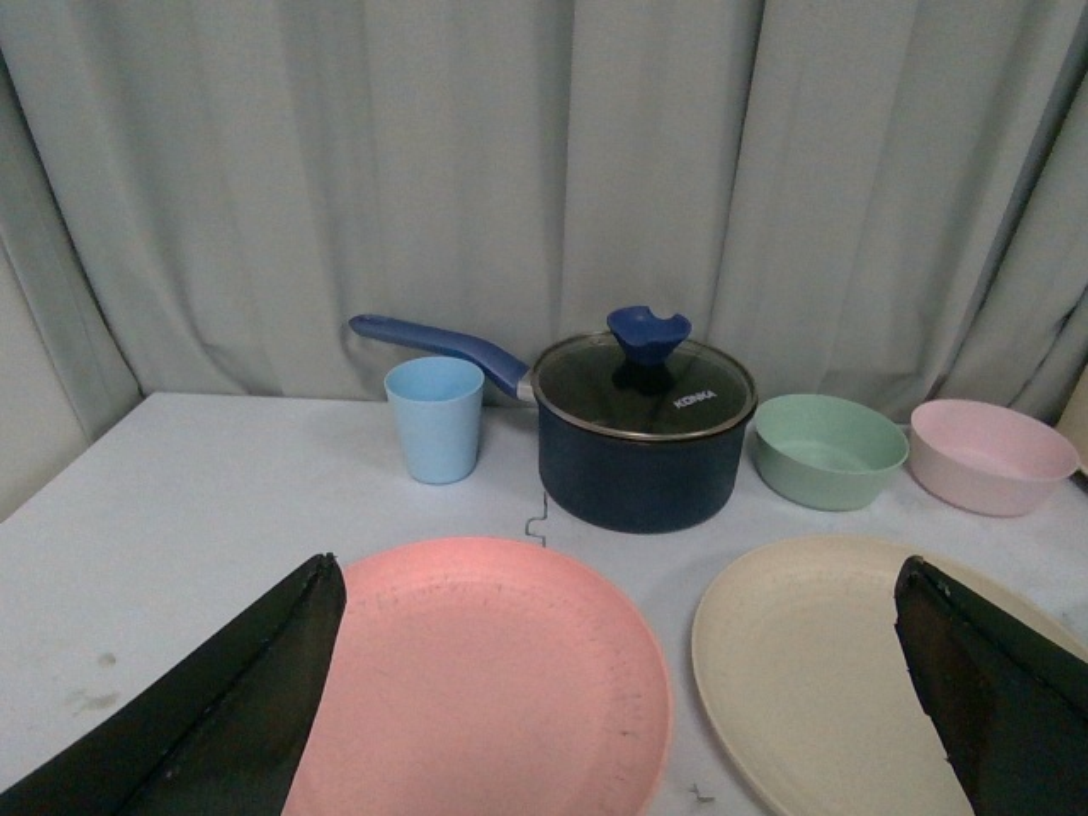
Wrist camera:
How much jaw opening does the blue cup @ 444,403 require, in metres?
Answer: about 0.065 m
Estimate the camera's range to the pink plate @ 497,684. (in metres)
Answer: about 0.385 m
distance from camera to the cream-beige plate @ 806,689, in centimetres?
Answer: about 38.0 cm
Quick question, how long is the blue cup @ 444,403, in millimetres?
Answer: about 103 mm
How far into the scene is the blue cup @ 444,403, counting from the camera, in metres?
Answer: about 0.500 m
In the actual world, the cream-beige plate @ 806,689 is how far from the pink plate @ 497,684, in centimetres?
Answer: about 17.5 cm
